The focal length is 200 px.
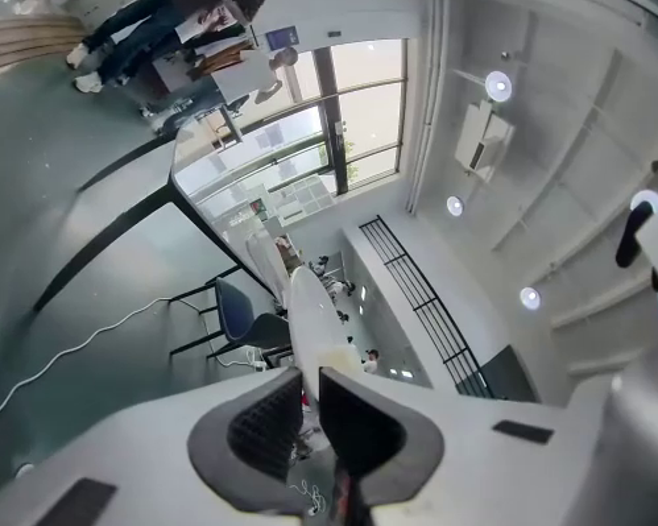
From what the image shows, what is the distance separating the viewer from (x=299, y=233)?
17.762ft

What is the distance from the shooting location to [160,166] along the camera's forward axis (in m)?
1.30

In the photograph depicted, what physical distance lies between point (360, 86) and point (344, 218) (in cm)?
335.8

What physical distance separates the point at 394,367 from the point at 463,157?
251.27 inches

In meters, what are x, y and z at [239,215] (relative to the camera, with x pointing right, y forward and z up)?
(-0.399, 0.825, 0.216)

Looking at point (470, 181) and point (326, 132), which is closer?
point (326, 132)

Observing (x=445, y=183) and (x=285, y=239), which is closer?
(x=285, y=239)

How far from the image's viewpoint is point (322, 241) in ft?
19.95

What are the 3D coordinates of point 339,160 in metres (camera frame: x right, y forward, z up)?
(0.289, 4.571, 2.511)

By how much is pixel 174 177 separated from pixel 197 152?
0.31 meters

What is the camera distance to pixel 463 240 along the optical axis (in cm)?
570.3

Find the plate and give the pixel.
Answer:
(309, 309)

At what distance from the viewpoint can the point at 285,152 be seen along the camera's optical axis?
3.92 metres

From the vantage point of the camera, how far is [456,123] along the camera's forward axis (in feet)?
13.55

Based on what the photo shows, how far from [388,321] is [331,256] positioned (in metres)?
2.84

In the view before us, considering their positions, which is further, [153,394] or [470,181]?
[470,181]

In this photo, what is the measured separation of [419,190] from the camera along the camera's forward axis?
219.54 inches

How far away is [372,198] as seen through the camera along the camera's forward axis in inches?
221.63
